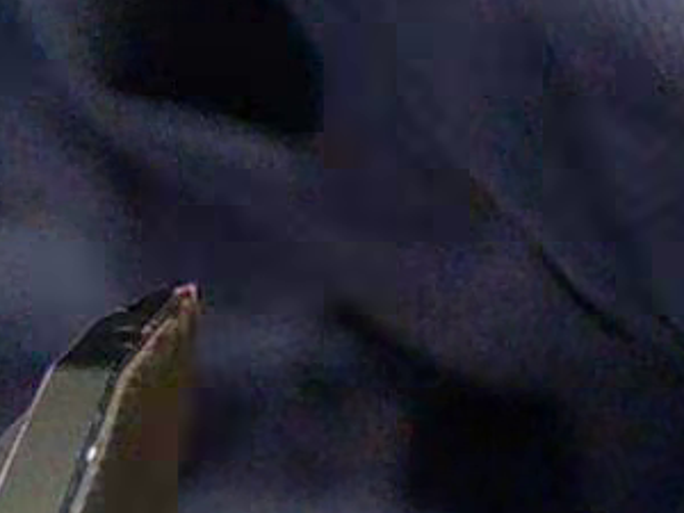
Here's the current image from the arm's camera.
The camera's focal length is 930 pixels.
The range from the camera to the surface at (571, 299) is 136 mm.
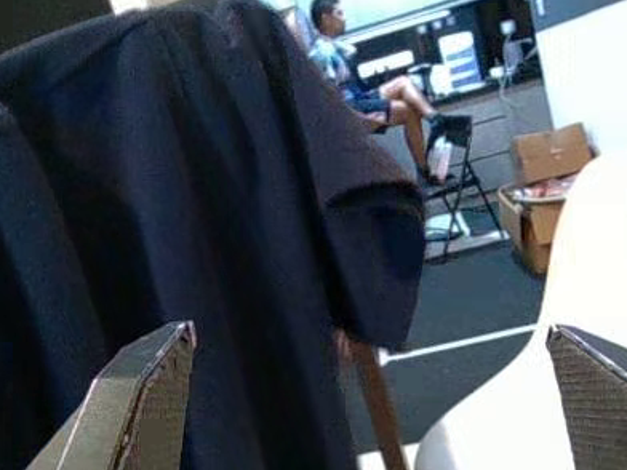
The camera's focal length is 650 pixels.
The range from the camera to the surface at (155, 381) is 89 mm.
